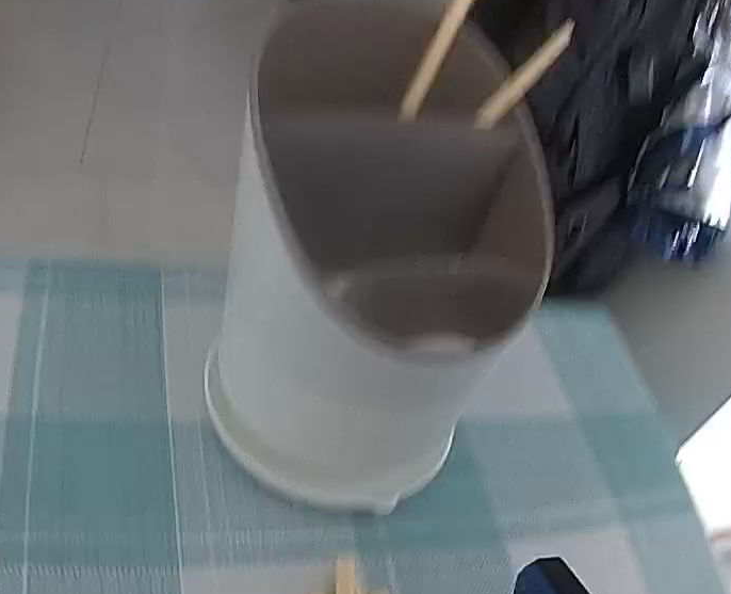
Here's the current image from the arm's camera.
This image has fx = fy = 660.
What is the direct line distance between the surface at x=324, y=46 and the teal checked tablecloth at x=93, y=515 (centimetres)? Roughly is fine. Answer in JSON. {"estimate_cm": 20}
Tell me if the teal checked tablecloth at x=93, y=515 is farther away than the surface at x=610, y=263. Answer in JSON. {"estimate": false}
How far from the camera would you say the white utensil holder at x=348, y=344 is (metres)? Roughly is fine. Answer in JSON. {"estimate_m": 0.20}
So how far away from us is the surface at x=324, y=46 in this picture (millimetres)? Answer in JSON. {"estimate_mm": 223}
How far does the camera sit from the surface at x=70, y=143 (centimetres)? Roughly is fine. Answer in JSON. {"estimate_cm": 112}
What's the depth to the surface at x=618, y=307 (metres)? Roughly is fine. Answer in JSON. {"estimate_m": 0.59}
